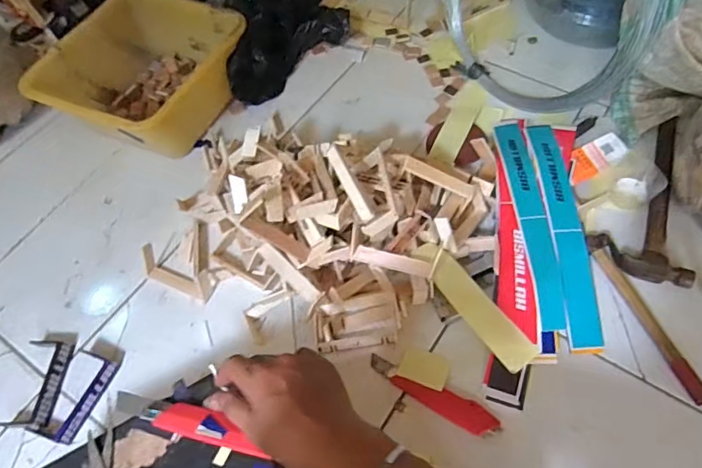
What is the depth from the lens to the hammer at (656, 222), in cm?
70.3
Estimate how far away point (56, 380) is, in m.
0.632
